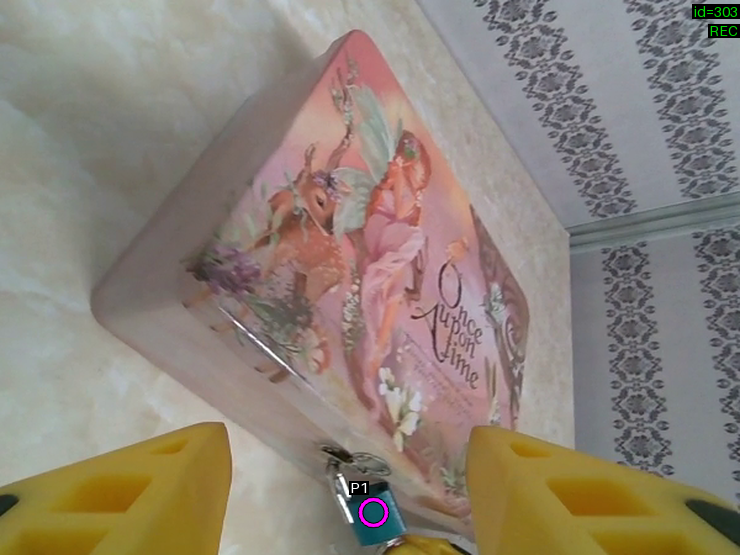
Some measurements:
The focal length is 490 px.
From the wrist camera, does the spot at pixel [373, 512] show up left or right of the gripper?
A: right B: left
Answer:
A
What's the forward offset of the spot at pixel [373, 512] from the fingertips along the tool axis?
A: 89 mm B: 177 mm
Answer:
A
